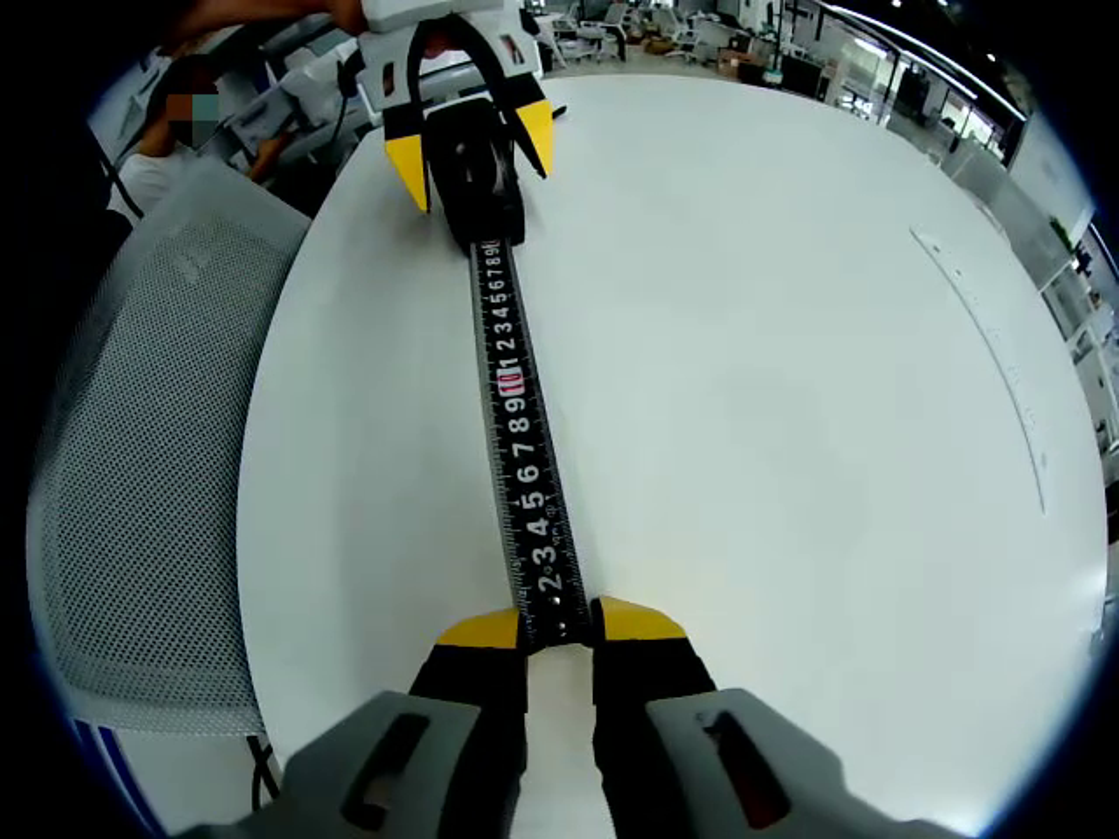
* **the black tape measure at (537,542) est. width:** 23 millimetres
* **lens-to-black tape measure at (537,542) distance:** 122 millimetres
